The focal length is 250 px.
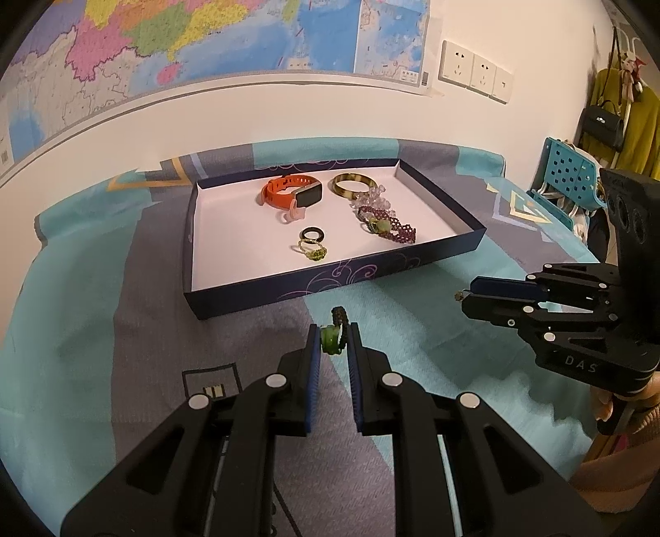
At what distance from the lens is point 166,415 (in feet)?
0.381

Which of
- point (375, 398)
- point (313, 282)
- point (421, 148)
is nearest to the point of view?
point (375, 398)

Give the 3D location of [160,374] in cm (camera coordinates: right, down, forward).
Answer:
(-11.9, 7.5, 13.5)

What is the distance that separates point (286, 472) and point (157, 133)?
41.5 cm

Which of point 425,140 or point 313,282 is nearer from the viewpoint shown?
point 313,282

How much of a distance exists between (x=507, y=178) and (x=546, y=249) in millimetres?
461

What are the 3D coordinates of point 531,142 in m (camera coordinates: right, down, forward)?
(0.640, -0.395, 0.548)

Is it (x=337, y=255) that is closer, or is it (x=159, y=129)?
(x=337, y=255)

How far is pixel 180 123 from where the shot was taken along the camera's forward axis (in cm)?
27.4

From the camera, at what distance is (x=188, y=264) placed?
0.178 meters

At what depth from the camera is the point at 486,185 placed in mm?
422

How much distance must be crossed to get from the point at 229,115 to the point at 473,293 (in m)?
0.370

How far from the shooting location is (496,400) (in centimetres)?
13.9

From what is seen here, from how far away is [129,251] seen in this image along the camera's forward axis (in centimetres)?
21.5

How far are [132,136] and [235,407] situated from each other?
39.7 cm

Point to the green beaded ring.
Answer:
(332,343)

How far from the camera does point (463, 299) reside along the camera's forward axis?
0.160 meters

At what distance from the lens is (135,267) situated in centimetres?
20.1
